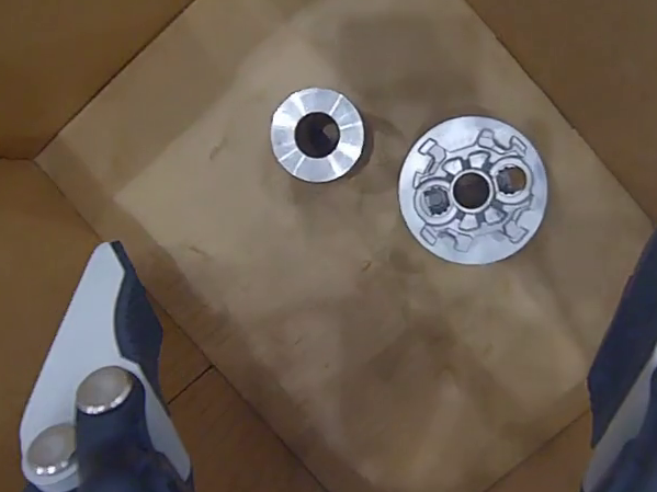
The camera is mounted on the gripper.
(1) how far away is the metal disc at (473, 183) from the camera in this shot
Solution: That's 21.7 centimetres.
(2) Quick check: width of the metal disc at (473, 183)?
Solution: Probably around 6.1 centimetres.
